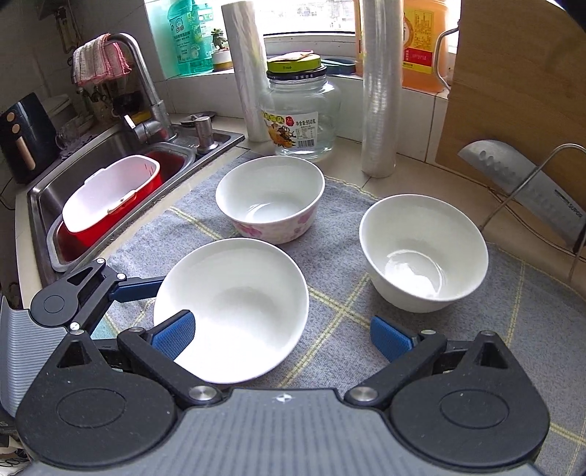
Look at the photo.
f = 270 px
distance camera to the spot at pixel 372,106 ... 10.8 in
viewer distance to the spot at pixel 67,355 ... 2.5 in
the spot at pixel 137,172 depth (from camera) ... 18.6 in
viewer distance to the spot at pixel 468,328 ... 7.4 in
